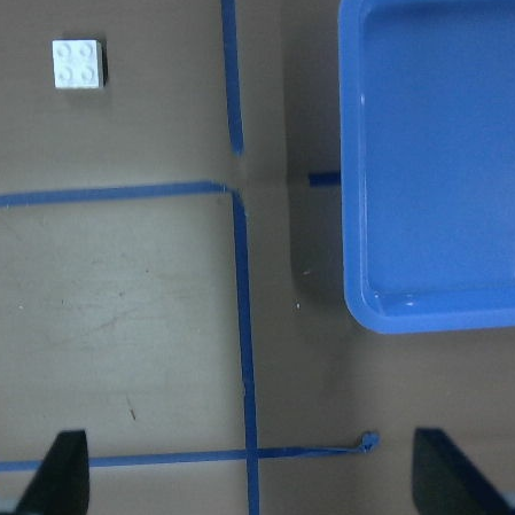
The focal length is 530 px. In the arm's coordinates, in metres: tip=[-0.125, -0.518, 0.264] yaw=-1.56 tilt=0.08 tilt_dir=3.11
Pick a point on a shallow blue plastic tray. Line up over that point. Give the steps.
Shallow blue plastic tray: at (459, 56)
Going straight down, the gripper lands at: (230, 250)
Offset right in the picture: about 0.174 m
Offset up in the picture: about 0.145 m
Picture right, in the arm's axes = (cos(yaw), sin(yaw)) = (cos(-1.56), sin(-1.56)) = (0.011, -1.000)
Picture up, in the arm's axes = (-sin(yaw), cos(yaw)) = (1.000, 0.011)
Move = offset right * picture right + offset up * picture up = 0.174 * (0.011, -1.000) + 0.145 * (1.000, 0.011) = (0.147, -0.172) m
Goal = tip + move = (-0.125, -0.518) + (0.147, -0.172) = (0.022, -0.690) m
Length of the move = sqrt(0.147^2 + (-0.172)^2) = 0.226 m
Lined up already (within 0.02 m)? 0.226 >= 0.02, so no
